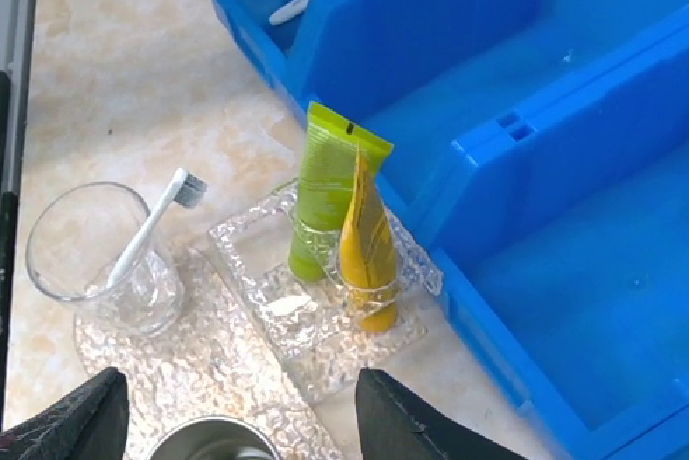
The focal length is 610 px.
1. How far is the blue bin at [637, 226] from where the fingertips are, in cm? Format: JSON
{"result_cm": 34.6}
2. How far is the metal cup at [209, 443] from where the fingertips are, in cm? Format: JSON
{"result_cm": 18.8}
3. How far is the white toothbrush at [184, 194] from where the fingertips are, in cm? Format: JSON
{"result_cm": 16.8}
